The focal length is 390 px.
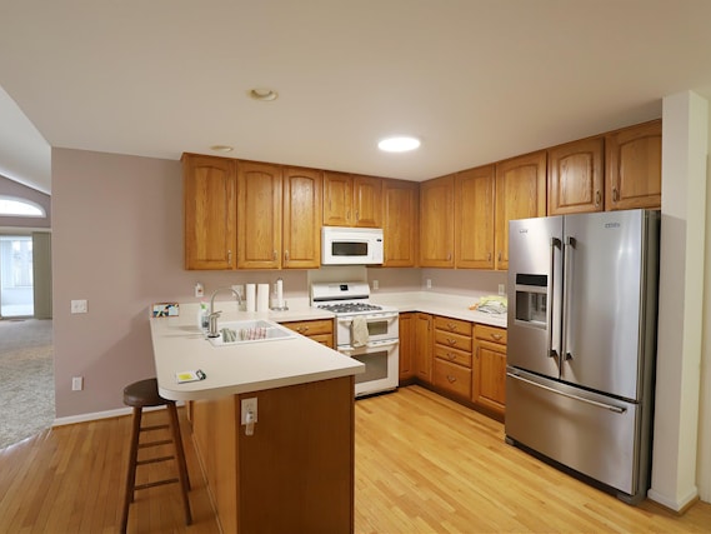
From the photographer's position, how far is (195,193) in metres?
3.33

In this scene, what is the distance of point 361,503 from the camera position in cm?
228

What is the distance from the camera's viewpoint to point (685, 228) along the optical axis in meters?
2.26

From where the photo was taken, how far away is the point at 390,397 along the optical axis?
4005mm

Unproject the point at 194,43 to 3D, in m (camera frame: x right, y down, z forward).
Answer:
(-0.68, -0.95, 1.61)

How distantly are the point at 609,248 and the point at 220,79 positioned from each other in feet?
7.99

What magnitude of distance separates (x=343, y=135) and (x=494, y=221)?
172 cm

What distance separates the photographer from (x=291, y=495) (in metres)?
1.72

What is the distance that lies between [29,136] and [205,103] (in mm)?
3158

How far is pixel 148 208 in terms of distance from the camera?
11.4 ft

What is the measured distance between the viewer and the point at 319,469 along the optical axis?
1.78 meters

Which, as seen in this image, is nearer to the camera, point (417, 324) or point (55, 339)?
point (55, 339)

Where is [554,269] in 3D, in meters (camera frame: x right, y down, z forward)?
(1.34, 0.02, 2.67)

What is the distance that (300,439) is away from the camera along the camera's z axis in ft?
5.69

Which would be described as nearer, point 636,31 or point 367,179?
point 636,31

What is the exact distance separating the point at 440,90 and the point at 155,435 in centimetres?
326

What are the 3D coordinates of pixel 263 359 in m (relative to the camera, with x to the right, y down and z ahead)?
(-0.47, 0.47, 1.94)

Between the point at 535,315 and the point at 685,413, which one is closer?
the point at 685,413

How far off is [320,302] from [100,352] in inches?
82.9

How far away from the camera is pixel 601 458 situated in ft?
8.04

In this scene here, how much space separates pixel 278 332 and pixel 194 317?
1.15 metres

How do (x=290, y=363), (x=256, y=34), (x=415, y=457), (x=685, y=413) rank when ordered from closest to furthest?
(x=256, y=34)
(x=290, y=363)
(x=685, y=413)
(x=415, y=457)

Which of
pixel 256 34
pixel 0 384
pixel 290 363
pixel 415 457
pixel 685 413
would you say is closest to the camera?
pixel 256 34
